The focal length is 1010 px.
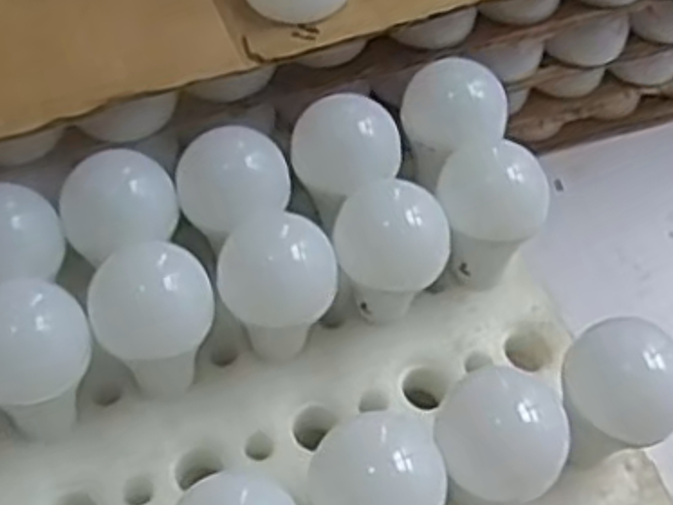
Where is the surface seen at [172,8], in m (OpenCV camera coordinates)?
(-0.098, -0.146, 0.595)

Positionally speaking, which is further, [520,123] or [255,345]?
[520,123]

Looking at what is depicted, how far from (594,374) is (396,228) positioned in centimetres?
13.1

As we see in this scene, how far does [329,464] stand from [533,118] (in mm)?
371

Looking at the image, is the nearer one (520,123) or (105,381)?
(105,381)

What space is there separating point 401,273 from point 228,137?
12.9 cm

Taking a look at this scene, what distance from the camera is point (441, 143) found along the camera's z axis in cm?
61.9

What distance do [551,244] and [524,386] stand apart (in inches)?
10.43

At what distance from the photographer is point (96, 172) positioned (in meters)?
0.573

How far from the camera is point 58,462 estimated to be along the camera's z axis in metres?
0.569

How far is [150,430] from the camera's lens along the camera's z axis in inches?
22.74

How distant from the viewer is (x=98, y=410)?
58.9 cm

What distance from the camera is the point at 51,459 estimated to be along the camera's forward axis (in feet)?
1.871

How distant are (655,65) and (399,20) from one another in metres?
0.271

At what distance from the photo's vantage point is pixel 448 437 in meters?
0.510

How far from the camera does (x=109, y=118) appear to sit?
23.77 inches

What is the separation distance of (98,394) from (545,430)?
25.5 cm

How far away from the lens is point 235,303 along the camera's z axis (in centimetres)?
55.8

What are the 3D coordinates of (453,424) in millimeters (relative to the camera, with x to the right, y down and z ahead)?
(58, 85, 509)

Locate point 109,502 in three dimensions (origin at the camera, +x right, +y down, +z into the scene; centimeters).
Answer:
(-12.4, 13.5, 56.3)
